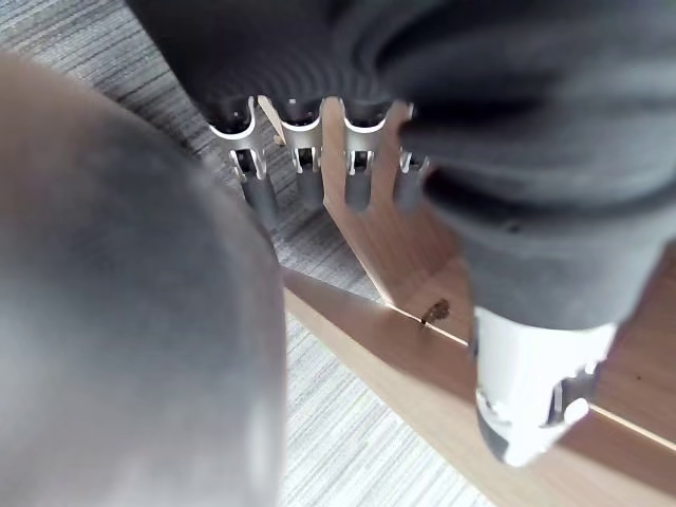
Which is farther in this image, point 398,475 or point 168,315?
point 398,475

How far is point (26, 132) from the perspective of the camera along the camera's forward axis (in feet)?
0.27

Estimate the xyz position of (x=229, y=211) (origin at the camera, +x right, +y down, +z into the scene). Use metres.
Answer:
(-0.047, -0.020, 0.127)

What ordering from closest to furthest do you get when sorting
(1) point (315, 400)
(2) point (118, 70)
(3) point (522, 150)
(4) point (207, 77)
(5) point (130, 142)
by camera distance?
(3) point (522, 150) < (4) point (207, 77) < (5) point (130, 142) < (2) point (118, 70) < (1) point (315, 400)

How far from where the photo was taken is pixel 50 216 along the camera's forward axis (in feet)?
0.25

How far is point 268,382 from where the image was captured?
106 millimetres

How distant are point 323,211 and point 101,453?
25.44 inches

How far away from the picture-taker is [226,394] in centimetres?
9.0

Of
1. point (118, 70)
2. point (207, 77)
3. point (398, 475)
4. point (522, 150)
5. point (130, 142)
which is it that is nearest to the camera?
point (522, 150)

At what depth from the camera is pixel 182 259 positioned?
0.10m

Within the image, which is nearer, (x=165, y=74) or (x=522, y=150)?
(x=522, y=150)

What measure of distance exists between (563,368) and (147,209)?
110 millimetres

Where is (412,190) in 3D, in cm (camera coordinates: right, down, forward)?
(2.8, -3.1, 13.6)

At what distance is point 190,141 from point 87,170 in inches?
21.28

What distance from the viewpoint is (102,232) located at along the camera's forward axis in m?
0.08

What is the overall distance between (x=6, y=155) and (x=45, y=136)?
0.040 feet

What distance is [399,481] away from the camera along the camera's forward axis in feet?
3.12

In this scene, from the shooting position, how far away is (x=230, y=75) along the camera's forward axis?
66 mm

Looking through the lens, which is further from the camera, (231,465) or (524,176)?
(231,465)

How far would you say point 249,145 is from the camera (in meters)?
0.13

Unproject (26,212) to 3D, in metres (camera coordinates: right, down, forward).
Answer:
(-0.073, -0.011, 0.072)

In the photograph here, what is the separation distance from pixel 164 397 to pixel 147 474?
1.6 centimetres

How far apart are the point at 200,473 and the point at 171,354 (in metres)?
0.03
